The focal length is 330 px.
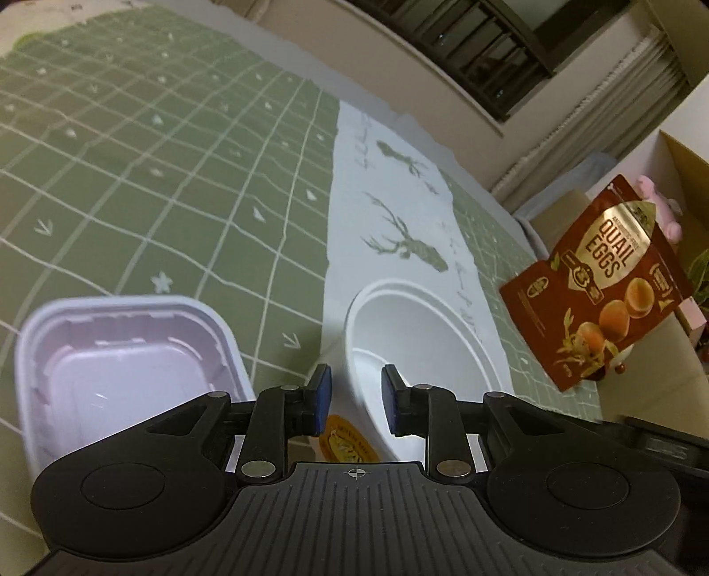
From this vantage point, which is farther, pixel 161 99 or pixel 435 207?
pixel 435 207

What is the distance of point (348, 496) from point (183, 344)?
0.508 ft

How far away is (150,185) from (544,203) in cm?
195.1

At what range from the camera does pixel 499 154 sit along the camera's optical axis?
6.114ft

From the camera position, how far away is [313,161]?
16.39 inches

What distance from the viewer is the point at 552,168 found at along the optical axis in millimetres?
1695

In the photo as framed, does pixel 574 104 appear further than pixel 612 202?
Yes

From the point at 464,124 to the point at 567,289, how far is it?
1.64 meters

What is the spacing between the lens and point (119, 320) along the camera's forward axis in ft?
0.45

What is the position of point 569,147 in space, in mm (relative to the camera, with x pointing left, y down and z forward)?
(-1320, -893, 1586)

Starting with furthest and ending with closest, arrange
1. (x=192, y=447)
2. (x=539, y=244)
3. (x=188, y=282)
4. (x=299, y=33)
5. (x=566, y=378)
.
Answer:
(x=299, y=33) > (x=539, y=244) > (x=566, y=378) > (x=188, y=282) > (x=192, y=447)

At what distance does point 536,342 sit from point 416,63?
1719 mm

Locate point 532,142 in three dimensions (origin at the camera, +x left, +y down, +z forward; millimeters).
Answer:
(-1142, -970, 1761)

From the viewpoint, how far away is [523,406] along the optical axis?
0.270 ft

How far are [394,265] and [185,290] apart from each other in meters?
0.25

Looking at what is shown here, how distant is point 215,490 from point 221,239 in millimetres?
221

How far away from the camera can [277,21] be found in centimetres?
137.9

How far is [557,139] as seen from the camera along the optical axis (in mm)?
1623

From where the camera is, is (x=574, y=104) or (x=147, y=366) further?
(x=574, y=104)

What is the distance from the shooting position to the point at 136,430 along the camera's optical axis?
0.06m

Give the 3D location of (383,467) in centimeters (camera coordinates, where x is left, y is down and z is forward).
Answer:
(-0.6, 3.6, 6.2)

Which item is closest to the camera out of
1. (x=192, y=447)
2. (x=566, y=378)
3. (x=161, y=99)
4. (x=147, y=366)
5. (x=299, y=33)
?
(x=192, y=447)

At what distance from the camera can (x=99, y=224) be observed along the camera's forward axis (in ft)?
0.57
